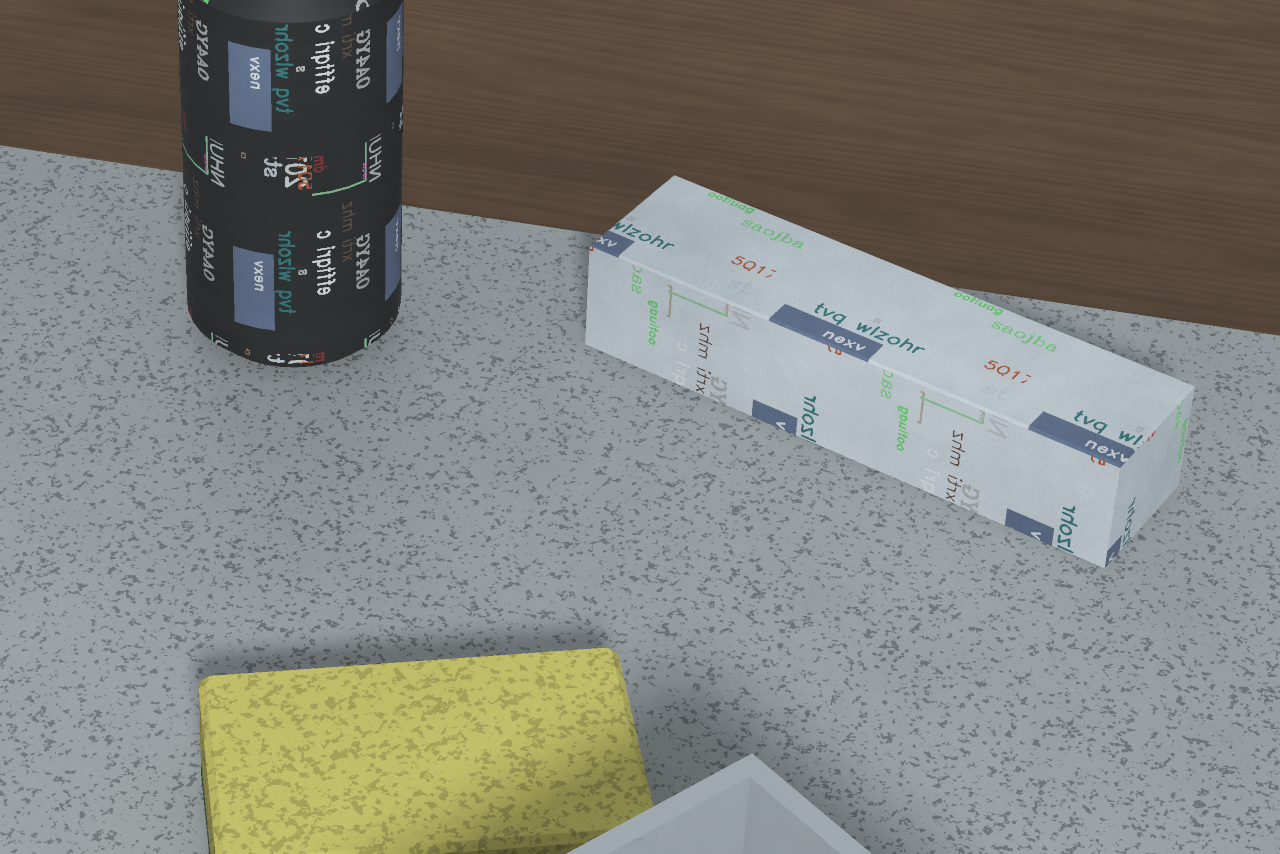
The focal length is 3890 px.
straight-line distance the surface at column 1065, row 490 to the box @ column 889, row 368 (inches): 2.5
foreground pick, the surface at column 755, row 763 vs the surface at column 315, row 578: surface at column 755, row 763
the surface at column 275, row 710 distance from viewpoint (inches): 40.0
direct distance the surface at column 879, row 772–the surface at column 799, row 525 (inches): 4.2
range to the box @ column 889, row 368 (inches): 44.8
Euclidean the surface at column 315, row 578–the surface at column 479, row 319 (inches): 5.3
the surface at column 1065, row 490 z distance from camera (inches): 44.2
